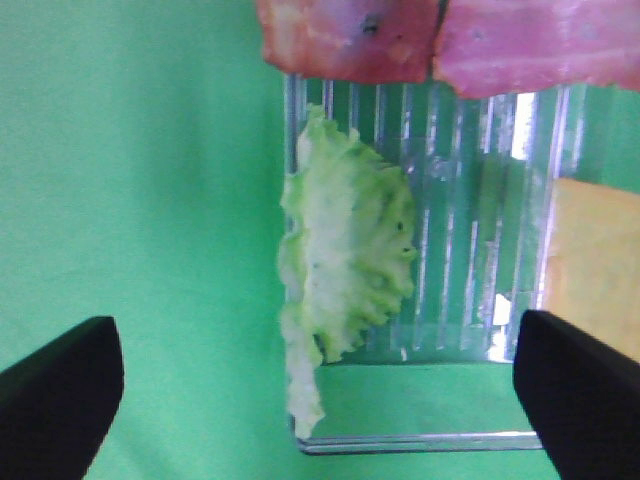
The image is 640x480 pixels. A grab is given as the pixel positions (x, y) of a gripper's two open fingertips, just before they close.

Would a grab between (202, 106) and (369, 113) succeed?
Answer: No

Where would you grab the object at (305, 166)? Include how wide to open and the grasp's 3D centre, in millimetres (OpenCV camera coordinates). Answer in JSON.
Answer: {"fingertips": [[217, 277], [484, 253]], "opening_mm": 87, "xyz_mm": [11, 15, 160]}

